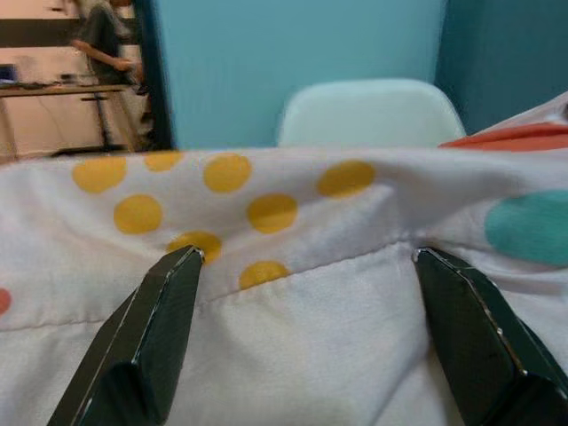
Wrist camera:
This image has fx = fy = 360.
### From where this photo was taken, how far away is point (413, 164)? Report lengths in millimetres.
101

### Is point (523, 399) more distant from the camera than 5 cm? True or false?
true

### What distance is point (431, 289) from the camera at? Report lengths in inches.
3.9

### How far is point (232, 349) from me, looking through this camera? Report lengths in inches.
3.8

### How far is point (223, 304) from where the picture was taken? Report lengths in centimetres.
10.5

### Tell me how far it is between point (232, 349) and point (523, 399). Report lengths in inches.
2.6

